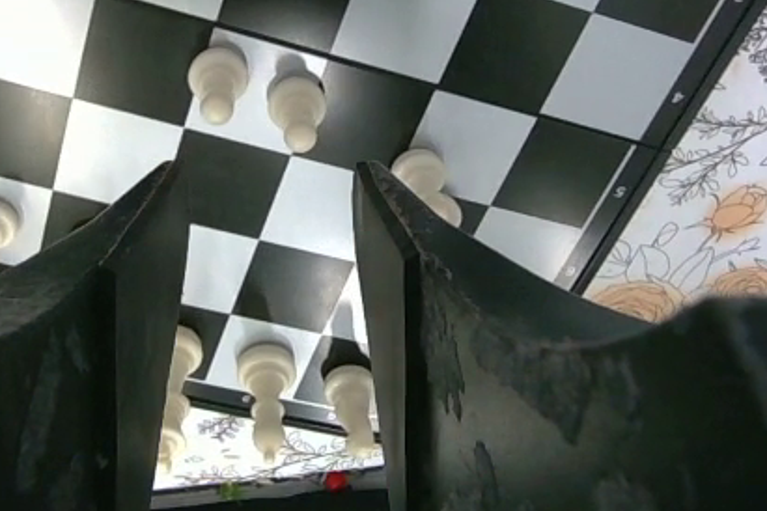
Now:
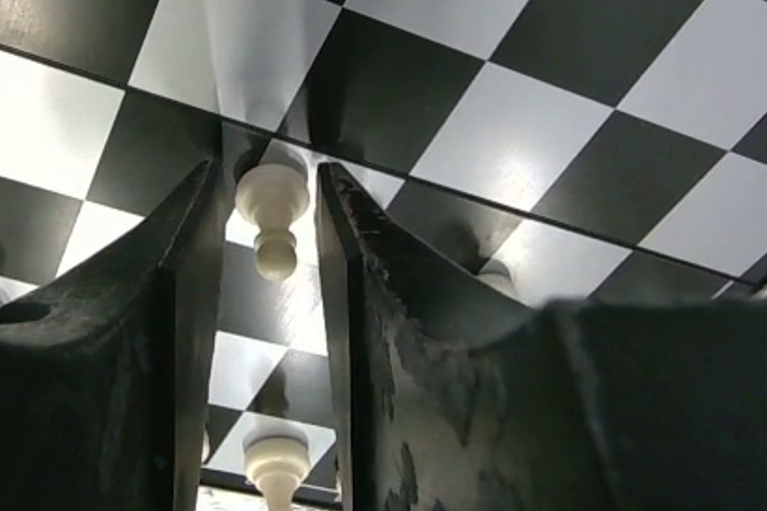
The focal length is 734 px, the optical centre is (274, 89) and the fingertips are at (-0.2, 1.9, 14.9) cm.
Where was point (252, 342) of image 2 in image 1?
[227, 235]
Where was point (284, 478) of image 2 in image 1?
[272, 377]
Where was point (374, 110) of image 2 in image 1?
out of view
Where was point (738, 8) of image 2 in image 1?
out of view
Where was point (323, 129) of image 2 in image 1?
[254, 17]
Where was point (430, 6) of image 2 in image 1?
out of view
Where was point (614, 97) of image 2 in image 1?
out of view
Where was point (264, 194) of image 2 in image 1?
[209, 70]
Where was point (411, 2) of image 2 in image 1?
out of view
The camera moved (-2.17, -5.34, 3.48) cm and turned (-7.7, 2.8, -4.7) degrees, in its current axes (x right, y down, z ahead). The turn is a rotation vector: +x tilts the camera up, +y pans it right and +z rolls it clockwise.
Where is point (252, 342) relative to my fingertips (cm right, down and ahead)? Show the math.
In image 1: (227, 235)
Lens distortion: small
Without the rotation = (227, 235) rotated by (7.7, -2.8, 4.7) degrees = (184, 129)
Disparity in y = 129 - 342 = -213 px
Pixels from centre = 129 - 89 = 40 px
Depth = (focal length · move down - pixels from centre · move ahead) / disparity = (734 · (-5.34) - 40 · 3.48) / (-213) = (-3919.56 - 139.2) / (-213) = -4058.76 / (-213) = 19.1 cm
Right of the camera = (x - centre x) · depth / focal length = (252 - 274) · 19.1 / 734 = -0.6 cm
Down from the camera = (y - centre y) · depth / focal length = (342 - 89) · 19.1 / 734 = 6.6 cm
From the fingertips = (right, down, depth) - fingertips = (-0.6, 6.6, 19.1) - (-0.2, 1.9, 14.9) = (-0.4, 4.7, 4.2) cm
Between the fingers? no
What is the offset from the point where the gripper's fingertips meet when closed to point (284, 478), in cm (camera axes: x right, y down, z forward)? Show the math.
In image 1: (272, 377)
Lens distortion: small
Without the rotation = (272, 377) rotated by (7.7, -2.8, 4.7) degrees = (218, 266)
Disparity in y = 266 - 478 = -212 px
Pixels from centre = 266 - 89 = 177 px
Depth = (focal length · move down - pixels from centre · move ahead) / disparity = (734 · (-5.34) - 177 · 3.48) / (-212) = (-3919.56 - 615.96) / (-212) = -4535.52 / (-212) = 21.4 cm
Right of the camera ≈ 0.3 cm
Down from the camera ≈ 11.5 cm
From the fingertips = (right, down, depth) - fingertips = (0.3, 11.5, 21.4) - (-0.2, 1.9, 14.9) = (0.5, 9.6, 6.5) cm
Between the fingers? no
